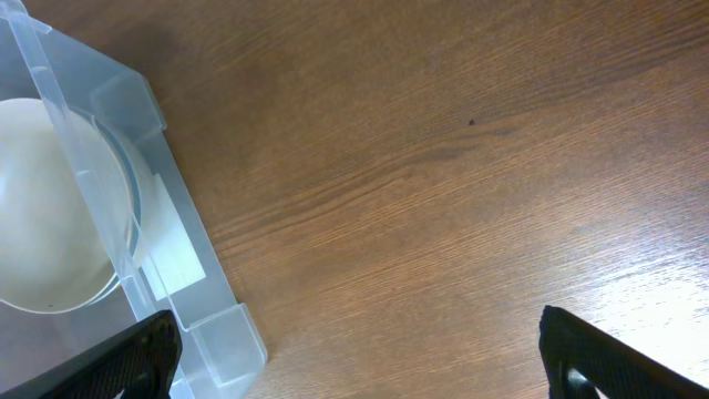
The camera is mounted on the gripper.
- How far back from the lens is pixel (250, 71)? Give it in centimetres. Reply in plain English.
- Along the camera's viewing axis, pixel (250, 71) is 36.4 centimetres out.
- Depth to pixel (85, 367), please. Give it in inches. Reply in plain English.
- Seen from the camera, pixel (85, 367) lies at a depth of 2.6 inches.
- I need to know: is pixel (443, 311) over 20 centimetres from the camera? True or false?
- True
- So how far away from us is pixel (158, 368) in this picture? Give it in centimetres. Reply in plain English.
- Relative to the camera, pixel (158, 368) sits at a depth of 8.6 centimetres.
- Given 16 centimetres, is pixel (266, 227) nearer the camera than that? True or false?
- False
